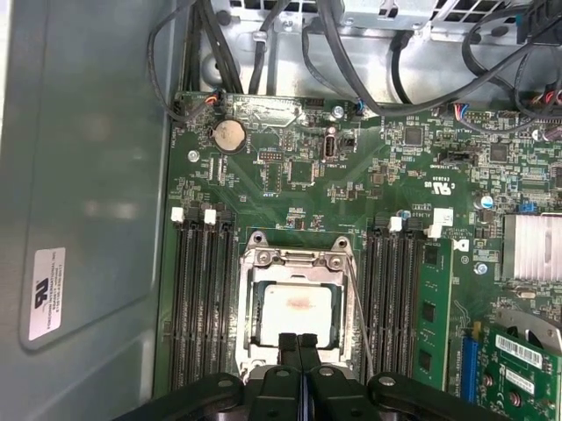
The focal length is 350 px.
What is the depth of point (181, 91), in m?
0.234
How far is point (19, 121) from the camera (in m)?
0.099
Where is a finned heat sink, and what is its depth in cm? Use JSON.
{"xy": [532, 246], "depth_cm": 22.0}
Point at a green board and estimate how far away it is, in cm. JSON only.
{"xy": [290, 175], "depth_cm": 23.2}
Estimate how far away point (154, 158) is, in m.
0.213
